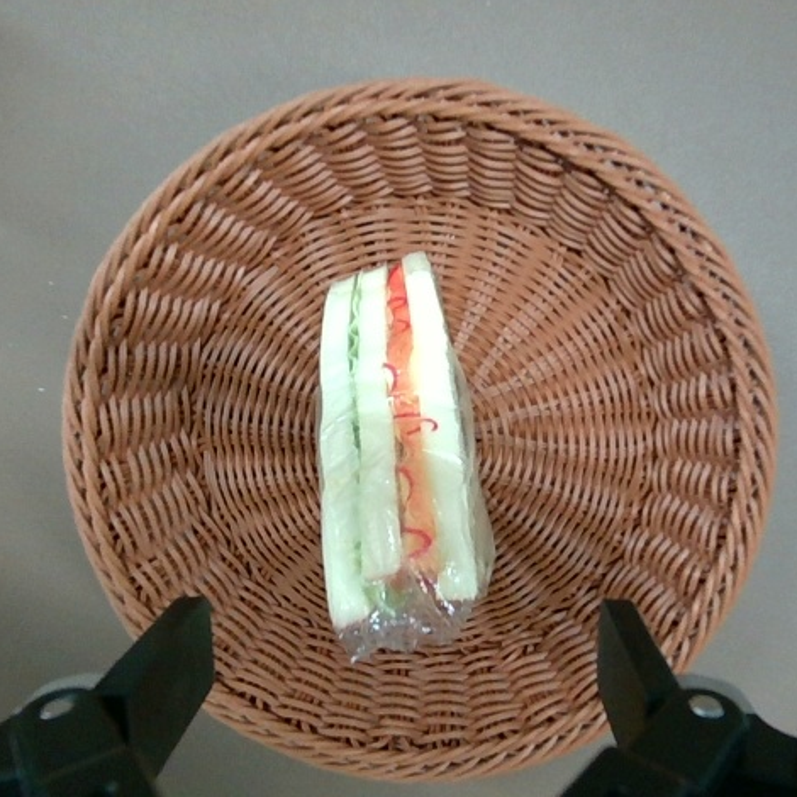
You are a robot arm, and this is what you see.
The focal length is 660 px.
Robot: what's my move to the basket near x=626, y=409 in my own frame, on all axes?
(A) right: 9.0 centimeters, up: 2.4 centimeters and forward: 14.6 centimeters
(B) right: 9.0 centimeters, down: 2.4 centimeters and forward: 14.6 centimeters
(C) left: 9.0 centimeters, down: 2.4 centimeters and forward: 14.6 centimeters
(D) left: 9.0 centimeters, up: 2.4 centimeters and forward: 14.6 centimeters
(A)
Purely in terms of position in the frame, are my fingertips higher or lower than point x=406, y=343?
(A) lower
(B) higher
(A)
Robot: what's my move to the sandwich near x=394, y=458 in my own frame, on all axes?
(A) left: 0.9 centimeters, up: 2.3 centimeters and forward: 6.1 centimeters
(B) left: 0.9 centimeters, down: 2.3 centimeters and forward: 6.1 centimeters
(A)
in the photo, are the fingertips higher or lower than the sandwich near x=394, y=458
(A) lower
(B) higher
(A)
